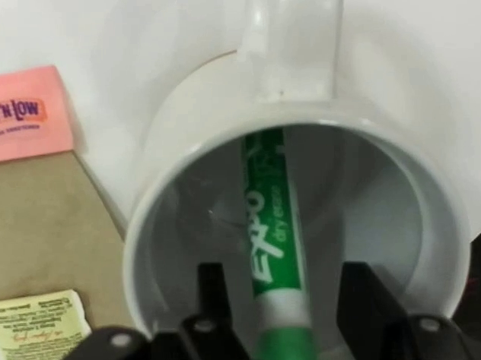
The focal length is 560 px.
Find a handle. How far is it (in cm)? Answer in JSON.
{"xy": [292, 29], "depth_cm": 12.8}
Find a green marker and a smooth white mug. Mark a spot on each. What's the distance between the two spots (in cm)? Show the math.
Green marker: pixel (285, 344), depth ≈ 15.7 cm
Smooth white mug: pixel (383, 219), depth ≈ 18.5 cm
Offset across the image ≈ 5.2 cm
Depth offset = 18.5 − 15.7 = 2.8 cm
Straight-line distance = √(offset across the image² + depth offset²) = √(5.2² + 2.8²) = 5.9 cm
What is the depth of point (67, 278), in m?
0.273
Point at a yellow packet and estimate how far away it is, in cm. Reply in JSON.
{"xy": [35, 326], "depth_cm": 28.2}
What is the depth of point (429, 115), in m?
0.239
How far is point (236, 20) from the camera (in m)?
0.218
